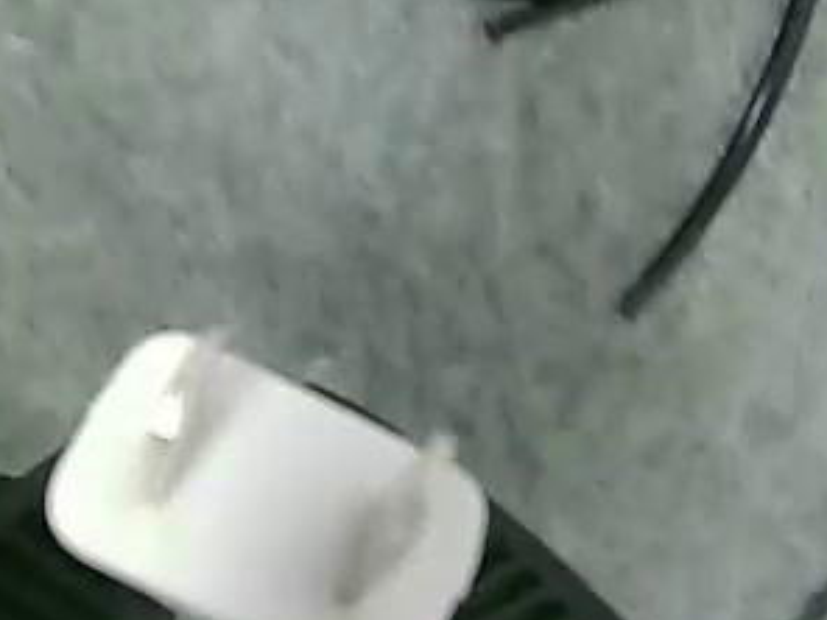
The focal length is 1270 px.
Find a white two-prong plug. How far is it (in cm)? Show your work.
Pixel: (272, 506)
Opposite edges: (88, 416), (463, 597)
Span in the image = √((463 - 88)² + (597 - 416)²) = 416 px
Real span ≈ 3.2 cm
Distance = focal length × real span / span in the image = 1270 × 3.2 / 416 = 9.8 cm
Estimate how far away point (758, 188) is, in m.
0.28
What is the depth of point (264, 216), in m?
0.23
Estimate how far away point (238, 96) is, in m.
0.23
